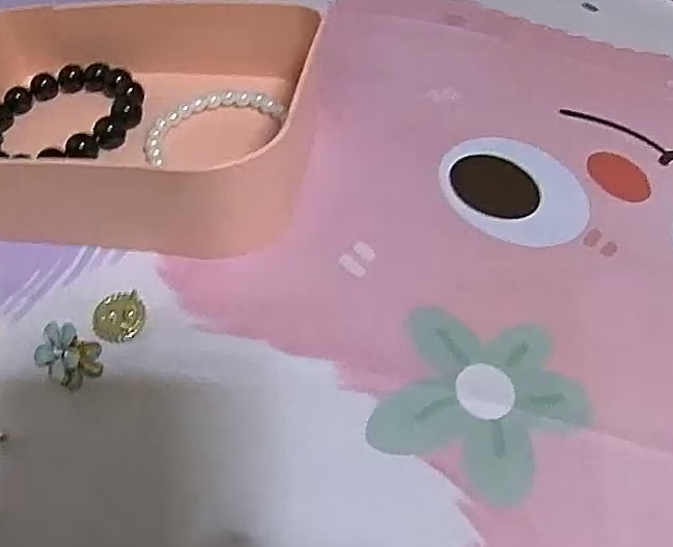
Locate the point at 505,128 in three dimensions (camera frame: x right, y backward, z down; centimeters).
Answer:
(8.4, -30.3, -7.4)

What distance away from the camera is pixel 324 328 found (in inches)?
8.73

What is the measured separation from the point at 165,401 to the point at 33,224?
0.323ft

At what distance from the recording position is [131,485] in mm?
181

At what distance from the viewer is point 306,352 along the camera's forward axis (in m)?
0.215

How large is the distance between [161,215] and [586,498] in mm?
175

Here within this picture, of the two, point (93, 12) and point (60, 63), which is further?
point (60, 63)

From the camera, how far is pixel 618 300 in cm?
23.9

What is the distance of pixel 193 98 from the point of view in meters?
0.306

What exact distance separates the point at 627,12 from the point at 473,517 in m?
0.405

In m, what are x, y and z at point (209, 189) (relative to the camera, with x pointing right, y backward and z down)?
(-0.042, -0.212, -0.029)

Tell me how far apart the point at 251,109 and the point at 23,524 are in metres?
0.212

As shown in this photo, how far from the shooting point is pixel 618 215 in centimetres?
27.0

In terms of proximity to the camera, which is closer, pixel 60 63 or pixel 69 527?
pixel 69 527

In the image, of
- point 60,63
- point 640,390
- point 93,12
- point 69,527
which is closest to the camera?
point 69,527

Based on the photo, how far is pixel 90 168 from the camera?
0.686 ft

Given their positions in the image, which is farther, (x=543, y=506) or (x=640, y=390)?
(x=640, y=390)

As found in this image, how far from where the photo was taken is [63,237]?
0.242 metres

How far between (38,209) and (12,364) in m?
0.063

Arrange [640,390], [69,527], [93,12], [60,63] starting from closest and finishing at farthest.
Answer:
[69,527] < [640,390] < [93,12] < [60,63]

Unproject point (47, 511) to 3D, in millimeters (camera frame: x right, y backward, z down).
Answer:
(-91, -174, 73)

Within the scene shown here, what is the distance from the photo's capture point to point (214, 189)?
0.212 metres

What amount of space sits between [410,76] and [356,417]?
20.1 centimetres
